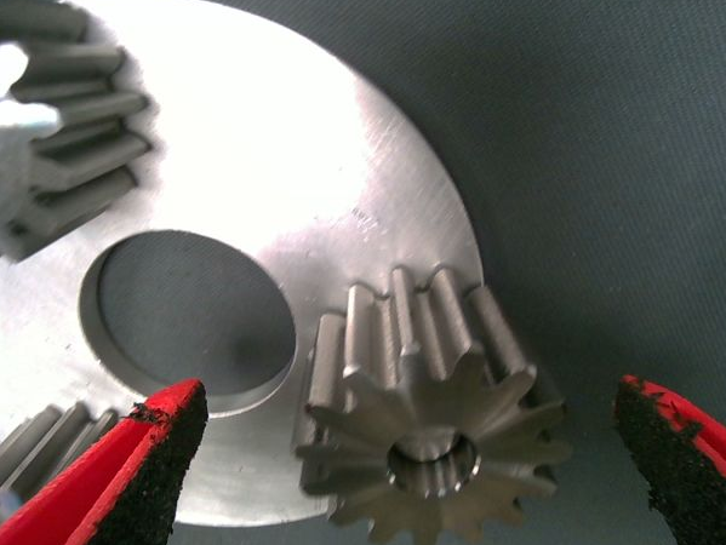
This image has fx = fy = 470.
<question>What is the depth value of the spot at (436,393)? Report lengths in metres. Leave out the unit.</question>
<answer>0.078</answer>
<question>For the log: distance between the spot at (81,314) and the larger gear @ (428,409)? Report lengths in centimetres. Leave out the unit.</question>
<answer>8.5</answer>
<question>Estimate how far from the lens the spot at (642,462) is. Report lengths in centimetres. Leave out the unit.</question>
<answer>8.7</answer>
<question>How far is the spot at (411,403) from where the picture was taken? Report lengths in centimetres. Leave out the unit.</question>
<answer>7.9</answer>
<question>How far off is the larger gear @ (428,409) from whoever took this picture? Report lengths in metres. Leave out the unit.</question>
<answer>0.080</answer>
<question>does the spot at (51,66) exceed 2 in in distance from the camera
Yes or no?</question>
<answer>Yes.</answer>
